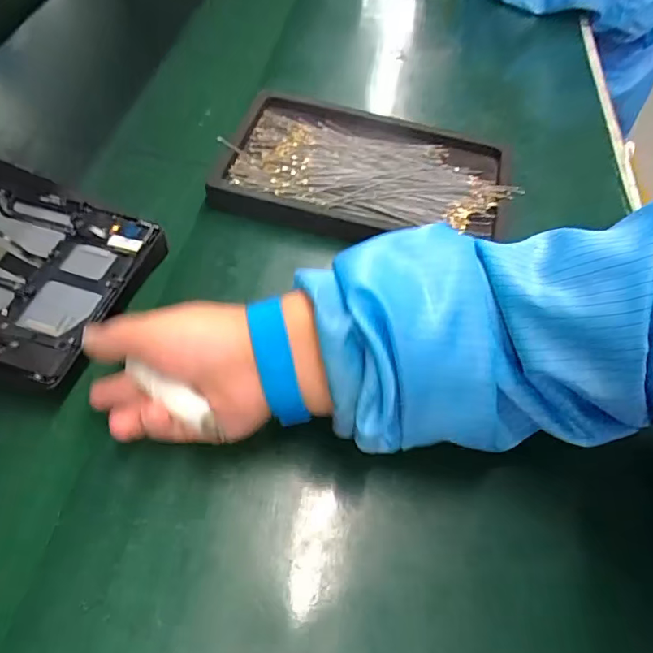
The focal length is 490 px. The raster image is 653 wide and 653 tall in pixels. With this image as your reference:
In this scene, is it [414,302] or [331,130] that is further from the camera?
[331,130]

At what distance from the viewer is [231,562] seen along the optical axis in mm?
256

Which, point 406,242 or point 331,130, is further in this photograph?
point 331,130

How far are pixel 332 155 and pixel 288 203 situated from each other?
7.2cm

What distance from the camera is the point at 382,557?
261mm

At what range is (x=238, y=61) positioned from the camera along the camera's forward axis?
2.232 ft

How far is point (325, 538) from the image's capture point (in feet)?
0.869

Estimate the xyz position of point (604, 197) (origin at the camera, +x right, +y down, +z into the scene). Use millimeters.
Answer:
(268, -122, 496)

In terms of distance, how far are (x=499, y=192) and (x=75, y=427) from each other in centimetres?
37.1

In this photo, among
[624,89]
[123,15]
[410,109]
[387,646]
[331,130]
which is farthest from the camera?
[123,15]

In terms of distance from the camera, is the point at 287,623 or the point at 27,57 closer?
the point at 287,623

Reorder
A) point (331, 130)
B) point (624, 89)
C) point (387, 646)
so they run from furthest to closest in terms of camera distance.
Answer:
1. point (624, 89)
2. point (331, 130)
3. point (387, 646)

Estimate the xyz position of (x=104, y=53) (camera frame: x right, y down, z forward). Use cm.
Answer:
(-54.1, -65.7, 123.5)

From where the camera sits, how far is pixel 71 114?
1425mm

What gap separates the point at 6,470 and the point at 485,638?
0.923 feet

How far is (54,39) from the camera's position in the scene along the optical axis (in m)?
1.162

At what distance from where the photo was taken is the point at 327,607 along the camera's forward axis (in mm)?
246

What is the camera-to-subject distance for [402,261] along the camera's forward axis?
0.255 m

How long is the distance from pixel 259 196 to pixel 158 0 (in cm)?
92.6

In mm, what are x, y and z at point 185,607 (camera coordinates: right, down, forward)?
(-73, 147, 238)

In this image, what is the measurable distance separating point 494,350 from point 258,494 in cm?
15.4

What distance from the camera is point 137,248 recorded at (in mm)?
360

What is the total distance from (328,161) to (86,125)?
1.321 meters
